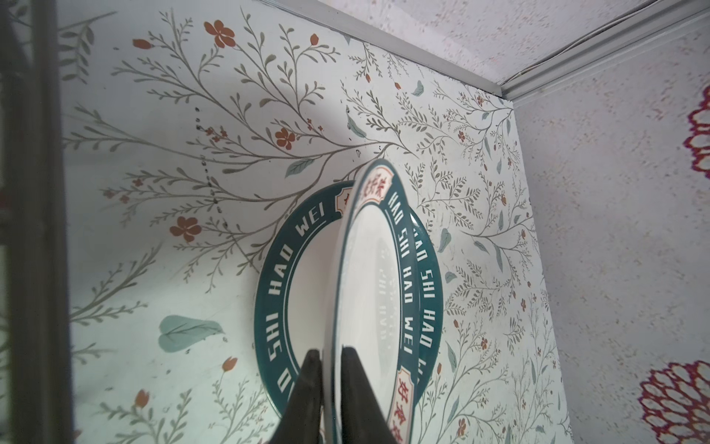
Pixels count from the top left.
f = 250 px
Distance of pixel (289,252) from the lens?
That's 0.166 meters.
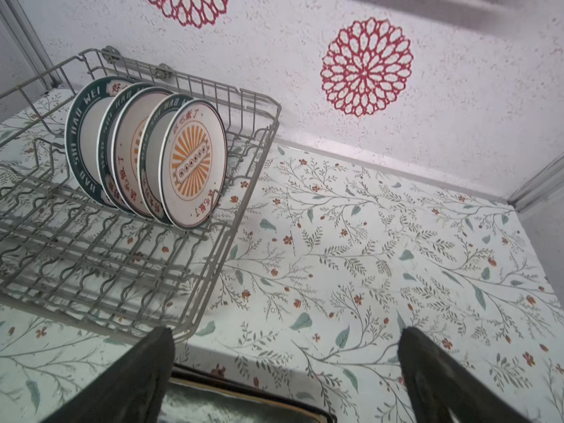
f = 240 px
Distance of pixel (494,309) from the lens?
That's 0.388 meters.
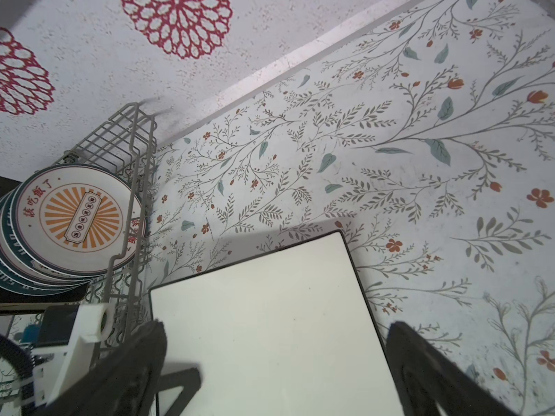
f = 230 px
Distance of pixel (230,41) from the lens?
That's 0.417 meters.
